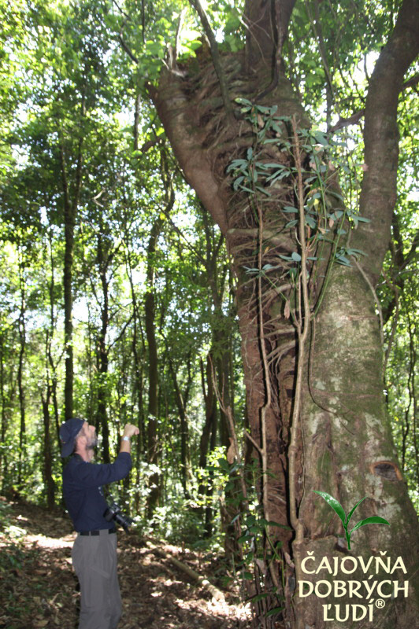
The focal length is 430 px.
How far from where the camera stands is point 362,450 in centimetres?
219

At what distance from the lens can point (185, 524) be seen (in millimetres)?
8336

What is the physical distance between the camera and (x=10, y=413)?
1755 cm

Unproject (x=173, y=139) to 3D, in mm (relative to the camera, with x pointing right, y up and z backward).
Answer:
(-318, 1555, -3809)

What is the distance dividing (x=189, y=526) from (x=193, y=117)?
7495 millimetres

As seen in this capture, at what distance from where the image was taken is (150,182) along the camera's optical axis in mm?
10414

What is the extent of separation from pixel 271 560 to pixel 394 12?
5.42 m

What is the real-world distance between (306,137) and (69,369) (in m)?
9.08

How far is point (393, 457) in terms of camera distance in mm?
2193

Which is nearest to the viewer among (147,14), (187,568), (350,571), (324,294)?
(350,571)

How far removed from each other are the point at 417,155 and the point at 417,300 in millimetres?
3275

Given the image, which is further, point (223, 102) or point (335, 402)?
point (223, 102)

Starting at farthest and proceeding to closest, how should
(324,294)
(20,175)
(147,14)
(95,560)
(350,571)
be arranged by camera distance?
(20,175) → (147,14) → (95,560) → (324,294) → (350,571)

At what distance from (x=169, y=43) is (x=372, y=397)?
3.22 m

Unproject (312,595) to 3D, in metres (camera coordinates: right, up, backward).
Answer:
(0.47, -1.30, -1.98)

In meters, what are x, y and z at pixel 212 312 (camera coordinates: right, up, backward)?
(0.04, 0.03, -5.67)

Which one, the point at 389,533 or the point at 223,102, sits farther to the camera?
the point at 223,102

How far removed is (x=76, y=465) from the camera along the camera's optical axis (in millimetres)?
3074

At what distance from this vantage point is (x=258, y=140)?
261 cm

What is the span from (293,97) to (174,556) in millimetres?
7017

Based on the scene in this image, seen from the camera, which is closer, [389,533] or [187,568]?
[389,533]

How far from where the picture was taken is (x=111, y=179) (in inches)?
404

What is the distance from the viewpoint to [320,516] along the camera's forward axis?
2.14m
